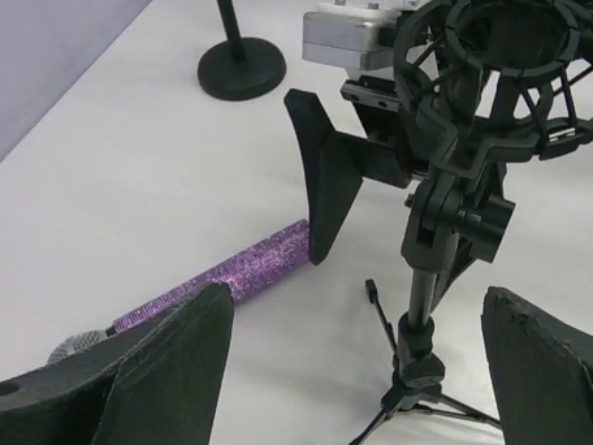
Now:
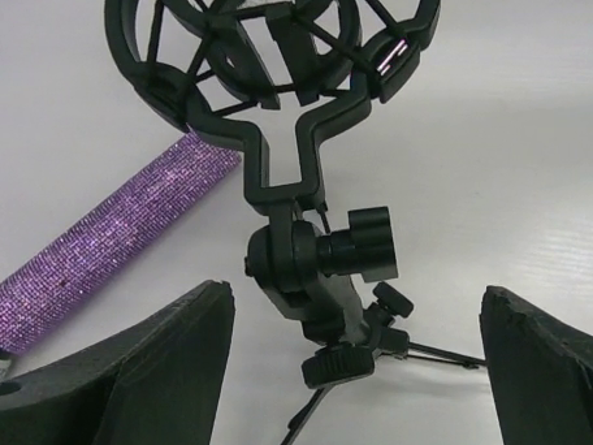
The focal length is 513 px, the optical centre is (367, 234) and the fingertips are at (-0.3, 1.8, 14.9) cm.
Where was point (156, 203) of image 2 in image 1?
[259, 268]
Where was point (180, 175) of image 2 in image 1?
[281, 252]
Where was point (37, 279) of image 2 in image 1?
[166, 306]
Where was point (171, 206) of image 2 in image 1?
[268, 272]
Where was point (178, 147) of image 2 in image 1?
[283, 233]
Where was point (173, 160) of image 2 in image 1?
[279, 242]
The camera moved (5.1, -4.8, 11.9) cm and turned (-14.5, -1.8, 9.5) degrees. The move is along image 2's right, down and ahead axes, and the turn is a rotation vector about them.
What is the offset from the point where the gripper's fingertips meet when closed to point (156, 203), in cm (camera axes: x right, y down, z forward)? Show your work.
In image 1: (259, 268)
Lens distortion: small
Without the rotation = (259, 268) rotated by (14.5, 1.8, -9.5) degrees = (271, 154)
Parallax in x = 271 - 156 = 115 px
Pixels from centre = 271 - 367 = -96 px
Depth = (focal length * move right - pixels from centre * move ahead) / parallax = (513 * 5.1 - (-96) * 11.9) / 115 = (2616.3 - (-1142.4)) / 115 = 3758.7 / 115 = 32.7 cm
Right of the camera ~ -13.6 cm
Down from the camera ~ -2.0 cm
Offset = (right, down, depth) - fingertips = (-13.6, -2.0, 32.7) - (-0.3, 1.8, 14.9) = (-13.3, -3.8, 17.8) cm
Is that point where the fingertips would close? no
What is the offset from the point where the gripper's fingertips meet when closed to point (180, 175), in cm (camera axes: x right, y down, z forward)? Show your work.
In image 1: (281, 252)
Lens distortion: small
Without the rotation = (281, 252) rotated by (14.5, 1.8, -9.5) degrees = (289, 134)
Parallax in x = 289 - 180 = 109 px
Pixels from centre = 289 - 367 = -78 px
Depth = (focal length * move right - pixels from centre * move ahead) / parallax = (513 * 5.1 - (-78) * 11.9) / 109 = (2616.3 - (-928.2)) / 109 = 3544.5 / 109 = 32.5 cm
Right of the camera = (x - centre x) * depth / focal length = (180 - 367) * 32.5 / 513 = -11.8 cm
Down from the camera = (y - centre y) * depth / focal length = (175 - 234) * 32.5 / 513 = -3.7 cm
Offset = (right, down, depth) - fingertips = (-11.8, -3.7, 32.5) - (-0.3, 1.8, 14.9) = (-11.5, -5.5, 17.6) cm
Is that point where the fingertips would close? no
